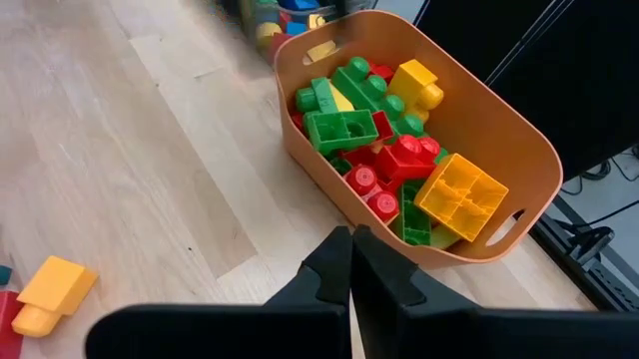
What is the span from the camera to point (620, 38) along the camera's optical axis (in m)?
1.024

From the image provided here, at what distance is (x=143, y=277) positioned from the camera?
30.2 cm

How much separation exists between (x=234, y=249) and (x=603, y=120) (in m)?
1.463

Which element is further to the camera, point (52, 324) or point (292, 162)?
point (292, 162)

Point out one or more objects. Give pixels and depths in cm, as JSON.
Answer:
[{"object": "tub", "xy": [419, 140], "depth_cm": 34.7}]

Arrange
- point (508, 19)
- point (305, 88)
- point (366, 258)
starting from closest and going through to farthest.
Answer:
point (366, 258) → point (305, 88) → point (508, 19)

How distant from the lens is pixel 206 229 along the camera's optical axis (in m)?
0.335

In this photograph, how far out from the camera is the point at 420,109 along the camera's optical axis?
380 millimetres

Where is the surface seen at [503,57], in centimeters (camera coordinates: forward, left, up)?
(129.4, -73.5, 50.1)

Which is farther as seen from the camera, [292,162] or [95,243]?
[292,162]

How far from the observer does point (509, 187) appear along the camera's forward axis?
354 mm

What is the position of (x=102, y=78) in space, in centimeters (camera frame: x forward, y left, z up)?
(39.8, 27.3, 12.8)

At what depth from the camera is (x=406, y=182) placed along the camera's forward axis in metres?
0.355

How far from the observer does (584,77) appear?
1146 millimetres

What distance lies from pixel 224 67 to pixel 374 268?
0.437 meters

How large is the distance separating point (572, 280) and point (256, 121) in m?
0.435

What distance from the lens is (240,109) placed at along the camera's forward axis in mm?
416

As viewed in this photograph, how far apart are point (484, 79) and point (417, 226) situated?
1.315 m
